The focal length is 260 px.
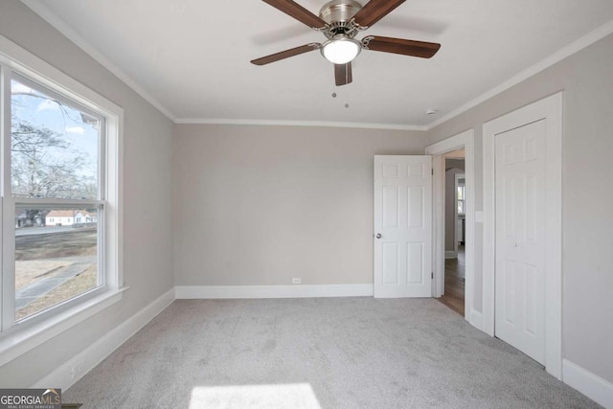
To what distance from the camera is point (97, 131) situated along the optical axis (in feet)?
7.70

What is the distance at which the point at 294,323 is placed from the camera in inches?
118

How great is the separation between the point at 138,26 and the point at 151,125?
4.88 feet

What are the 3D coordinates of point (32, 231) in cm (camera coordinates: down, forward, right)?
(18, 172, -180)

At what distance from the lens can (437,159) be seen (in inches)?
156

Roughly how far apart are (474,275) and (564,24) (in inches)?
93.6

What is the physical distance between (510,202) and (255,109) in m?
3.03

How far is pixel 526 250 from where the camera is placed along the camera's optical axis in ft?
7.82

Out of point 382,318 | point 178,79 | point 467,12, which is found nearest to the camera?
point 467,12

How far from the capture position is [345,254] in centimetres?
395

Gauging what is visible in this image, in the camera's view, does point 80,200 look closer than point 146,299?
Yes

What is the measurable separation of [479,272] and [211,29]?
136 inches

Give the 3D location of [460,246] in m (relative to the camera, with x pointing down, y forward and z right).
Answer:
(1.30, 8.07, 4.72)

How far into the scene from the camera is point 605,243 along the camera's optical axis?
1.77 meters

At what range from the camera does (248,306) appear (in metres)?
3.49

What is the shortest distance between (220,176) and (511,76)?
11.6 feet

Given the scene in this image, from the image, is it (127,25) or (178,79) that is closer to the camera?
(127,25)

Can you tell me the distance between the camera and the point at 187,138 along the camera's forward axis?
379 cm

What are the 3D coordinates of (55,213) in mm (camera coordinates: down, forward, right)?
(63, 1925, -1843)

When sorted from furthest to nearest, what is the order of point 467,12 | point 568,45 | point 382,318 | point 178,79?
point 382,318 > point 178,79 > point 568,45 > point 467,12

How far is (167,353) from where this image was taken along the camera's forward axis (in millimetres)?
2357

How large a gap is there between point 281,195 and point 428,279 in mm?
2500

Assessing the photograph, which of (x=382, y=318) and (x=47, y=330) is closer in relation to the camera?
(x=47, y=330)
